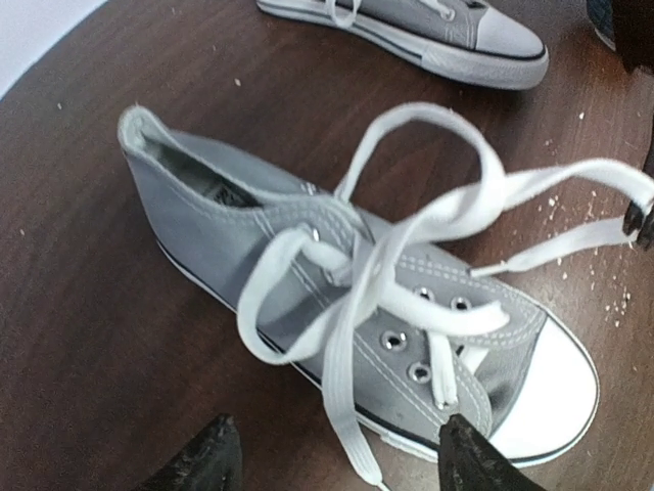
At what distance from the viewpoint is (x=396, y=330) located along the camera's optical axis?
119mm

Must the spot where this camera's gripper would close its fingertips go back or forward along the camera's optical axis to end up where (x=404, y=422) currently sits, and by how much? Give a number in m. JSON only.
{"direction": "forward", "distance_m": 0.035}

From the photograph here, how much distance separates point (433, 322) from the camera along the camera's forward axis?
0.352 ft

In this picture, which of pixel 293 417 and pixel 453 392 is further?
pixel 293 417

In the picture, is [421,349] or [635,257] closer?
[421,349]

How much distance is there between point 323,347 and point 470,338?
0.06 meters

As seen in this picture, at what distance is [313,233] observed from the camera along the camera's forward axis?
0.373 feet

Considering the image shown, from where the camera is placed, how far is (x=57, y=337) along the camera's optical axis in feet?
0.54

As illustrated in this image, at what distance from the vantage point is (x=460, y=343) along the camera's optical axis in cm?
12.1

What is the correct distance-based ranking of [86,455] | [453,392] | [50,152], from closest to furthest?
[453,392] → [86,455] → [50,152]

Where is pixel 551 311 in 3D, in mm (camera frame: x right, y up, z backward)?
(125, -32, -172)

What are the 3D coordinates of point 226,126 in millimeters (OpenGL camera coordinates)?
(-72, 85, -208)

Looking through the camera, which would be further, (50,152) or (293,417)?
(50,152)

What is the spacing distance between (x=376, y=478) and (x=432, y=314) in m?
0.10

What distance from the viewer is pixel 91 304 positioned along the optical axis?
0.17 meters

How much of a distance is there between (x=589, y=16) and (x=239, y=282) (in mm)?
441

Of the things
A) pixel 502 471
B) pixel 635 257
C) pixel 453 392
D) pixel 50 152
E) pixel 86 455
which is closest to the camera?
pixel 502 471

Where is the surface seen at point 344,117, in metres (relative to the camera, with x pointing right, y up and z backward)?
(0.006, 0.089, -0.209)

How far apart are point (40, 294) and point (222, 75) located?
0.20 meters

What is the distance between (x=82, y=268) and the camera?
0.18m

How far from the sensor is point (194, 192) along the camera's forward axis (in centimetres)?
12.6

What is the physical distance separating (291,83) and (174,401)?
0.21 m

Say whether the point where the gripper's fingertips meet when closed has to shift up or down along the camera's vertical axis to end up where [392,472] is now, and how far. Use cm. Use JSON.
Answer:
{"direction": "down", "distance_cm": 5.5}

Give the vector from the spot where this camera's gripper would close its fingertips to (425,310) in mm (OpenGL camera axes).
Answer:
(28, 35, -14)

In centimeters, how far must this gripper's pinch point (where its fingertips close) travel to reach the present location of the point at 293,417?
7.2

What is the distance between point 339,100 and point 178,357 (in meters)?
0.19

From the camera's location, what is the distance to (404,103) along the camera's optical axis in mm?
214
